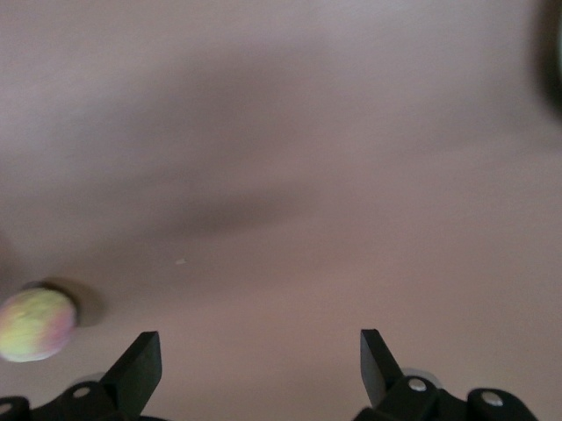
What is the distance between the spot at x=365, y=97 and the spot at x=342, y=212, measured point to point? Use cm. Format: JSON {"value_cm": 11.2}
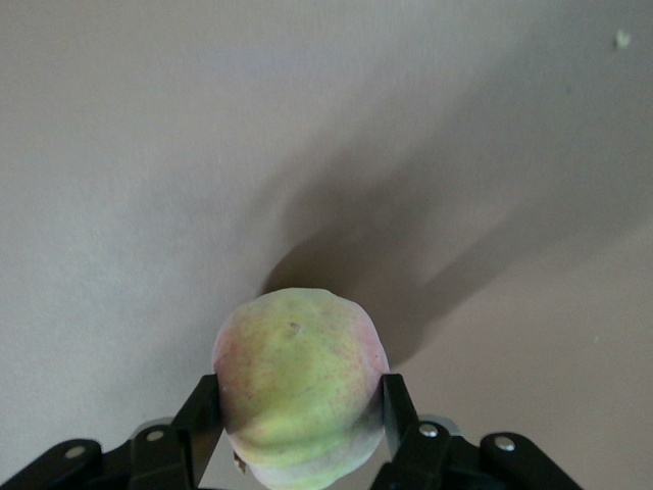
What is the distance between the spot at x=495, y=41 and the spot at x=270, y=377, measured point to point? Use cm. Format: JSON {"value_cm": 14.6}
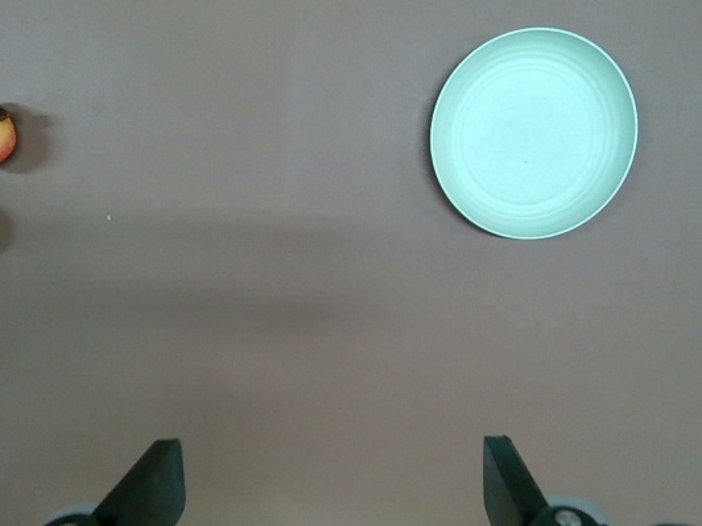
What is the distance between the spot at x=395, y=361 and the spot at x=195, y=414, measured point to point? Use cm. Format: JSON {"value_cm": 26.4}
